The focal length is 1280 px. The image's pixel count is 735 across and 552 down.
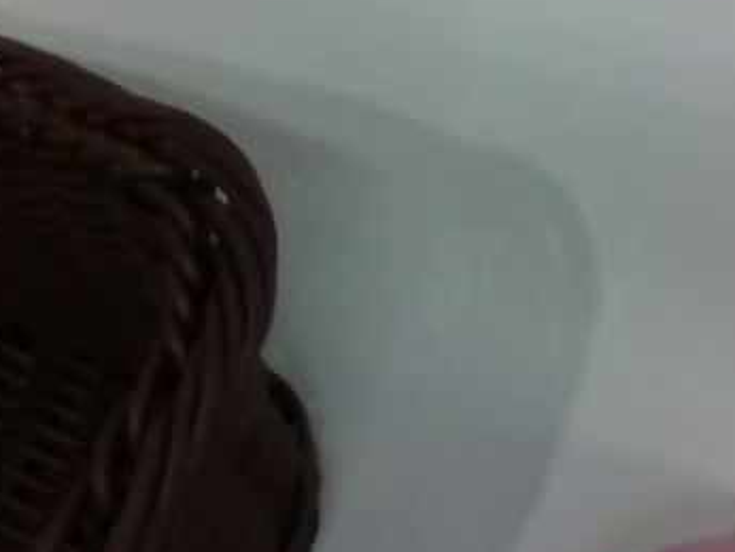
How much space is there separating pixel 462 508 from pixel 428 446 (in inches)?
0.62

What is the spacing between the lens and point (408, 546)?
274mm

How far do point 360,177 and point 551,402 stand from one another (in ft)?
0.25

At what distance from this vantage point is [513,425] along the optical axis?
273 mm

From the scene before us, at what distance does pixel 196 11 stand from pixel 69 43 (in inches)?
1.69

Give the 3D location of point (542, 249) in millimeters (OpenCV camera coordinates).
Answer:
(39, -6, 283)

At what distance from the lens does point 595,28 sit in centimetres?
29.3

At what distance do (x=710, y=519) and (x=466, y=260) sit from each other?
0.08 meters

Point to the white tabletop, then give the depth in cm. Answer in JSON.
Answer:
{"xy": [670, 77], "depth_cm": 28.2}

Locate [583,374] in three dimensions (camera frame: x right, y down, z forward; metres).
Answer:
(0.045, 0.021, 0.269)

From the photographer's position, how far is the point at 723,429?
25.3 cm

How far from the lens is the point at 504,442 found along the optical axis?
27.2 cm

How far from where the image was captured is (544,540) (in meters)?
0.26

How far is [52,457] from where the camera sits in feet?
1.05

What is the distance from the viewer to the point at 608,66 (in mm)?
289
